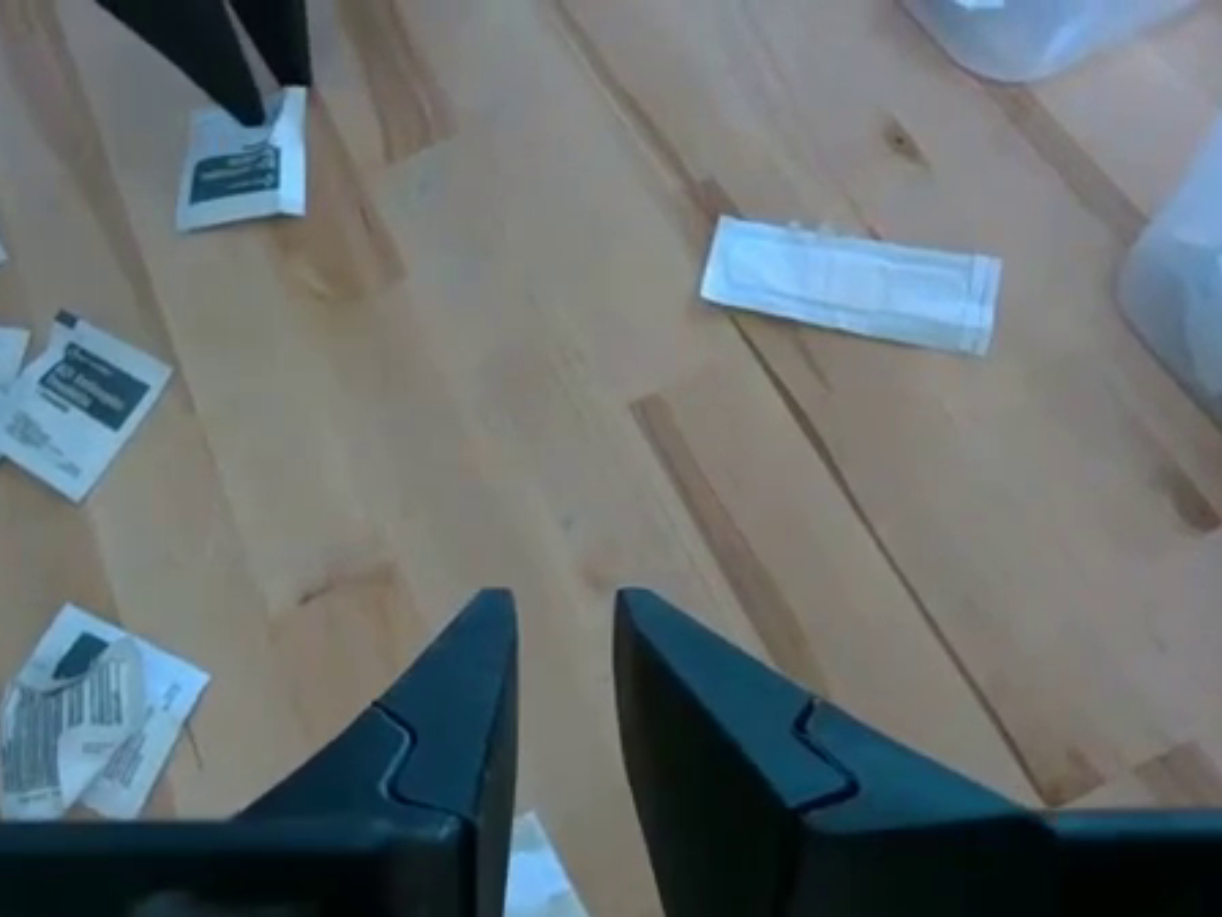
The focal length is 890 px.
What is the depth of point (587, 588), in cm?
26.8
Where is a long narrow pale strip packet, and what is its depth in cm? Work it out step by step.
Position in the image: (868, 287)
Edges: (707, 264), (993, 307)
Apparent size = √((993 − 707)² + (307 − 264)²) = 289 px
Physical size ≈ 9.0 cm
Distance = focal length × physical size ÷ apparent size = 890 × 9.0 ÷ 289 = 27.7 cm
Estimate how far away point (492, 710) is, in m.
0.074
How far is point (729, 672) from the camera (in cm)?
8.2
